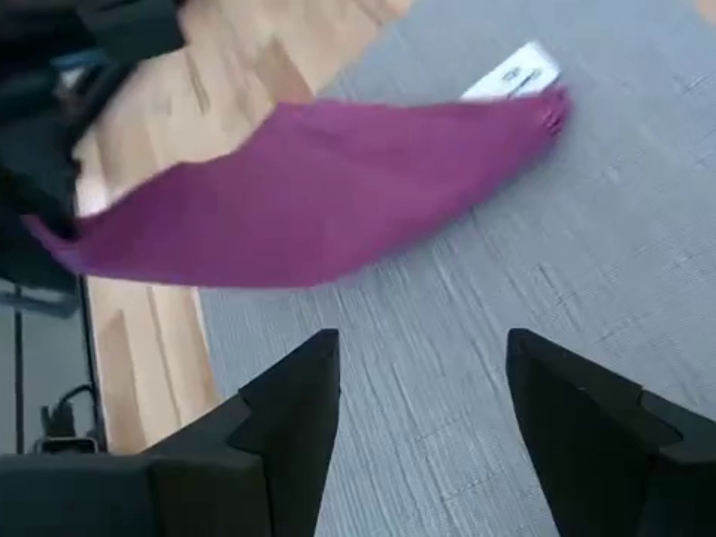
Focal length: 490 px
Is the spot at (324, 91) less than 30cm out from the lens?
no
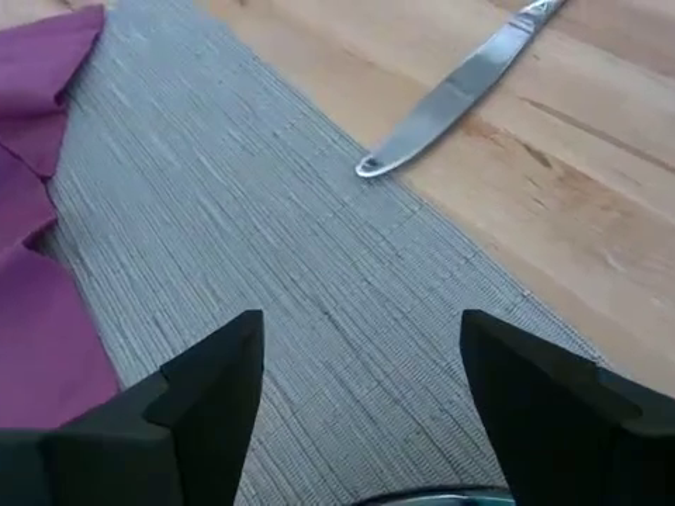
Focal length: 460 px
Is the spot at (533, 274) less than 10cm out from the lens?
no
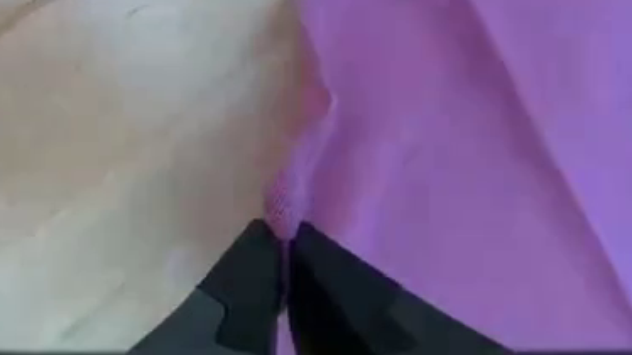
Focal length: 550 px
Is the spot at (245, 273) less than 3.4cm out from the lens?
no
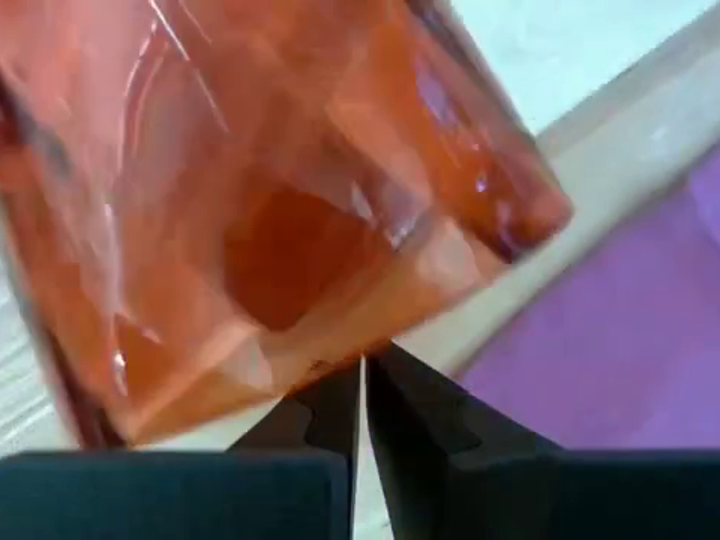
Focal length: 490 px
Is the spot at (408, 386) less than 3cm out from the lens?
no
